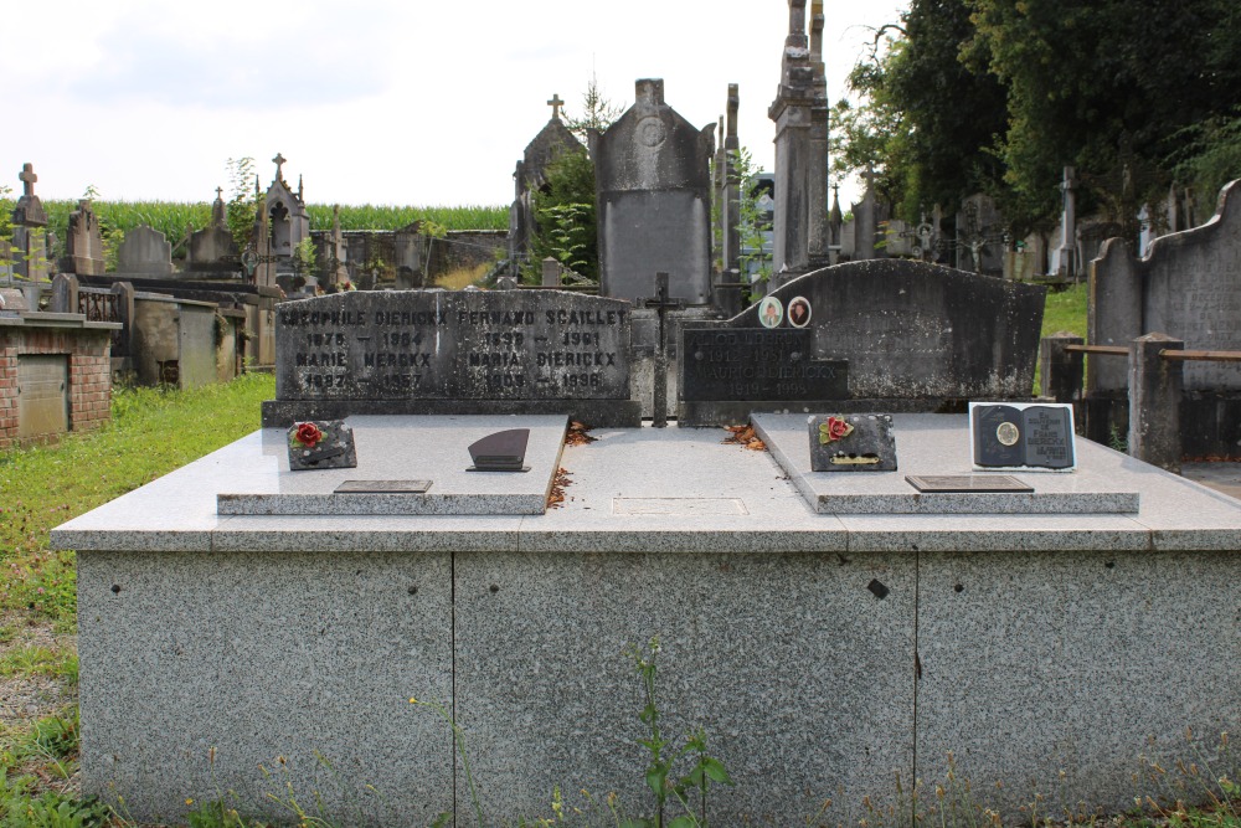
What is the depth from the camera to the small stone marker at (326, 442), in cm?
405.9
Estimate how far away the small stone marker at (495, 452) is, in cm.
395.7
